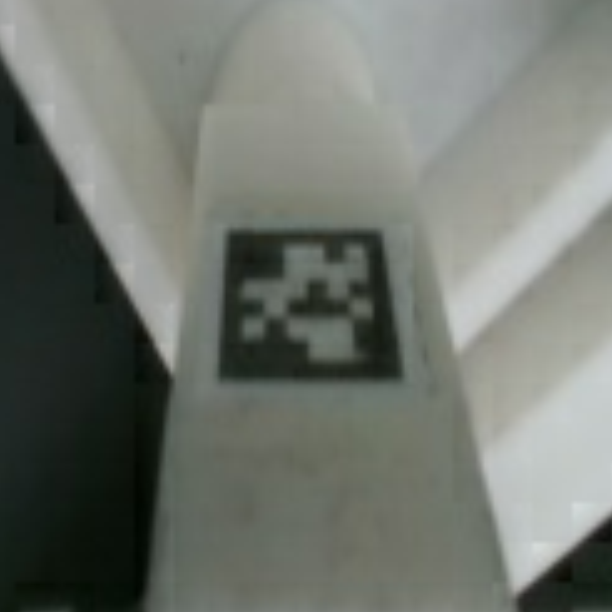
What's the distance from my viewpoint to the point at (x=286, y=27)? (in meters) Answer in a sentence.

It's about 0.143 m away.

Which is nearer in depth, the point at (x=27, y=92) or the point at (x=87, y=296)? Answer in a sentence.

The closer one is the point at (x=27, y=92).

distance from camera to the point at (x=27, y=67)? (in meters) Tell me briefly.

Estimated at 0.120 m.

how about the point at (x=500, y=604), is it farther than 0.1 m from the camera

no

